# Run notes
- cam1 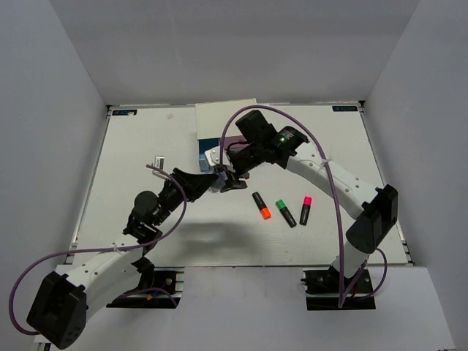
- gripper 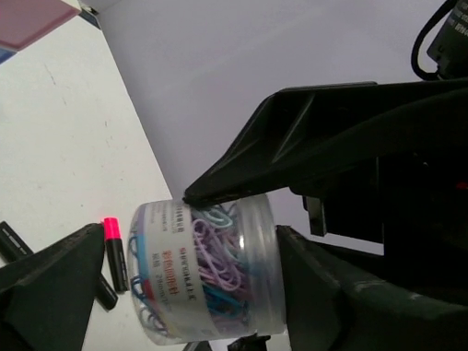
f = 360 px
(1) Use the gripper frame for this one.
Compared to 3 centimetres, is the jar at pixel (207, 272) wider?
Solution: Yes
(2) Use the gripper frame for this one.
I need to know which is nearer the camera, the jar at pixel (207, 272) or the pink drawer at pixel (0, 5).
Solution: Closer: the jar
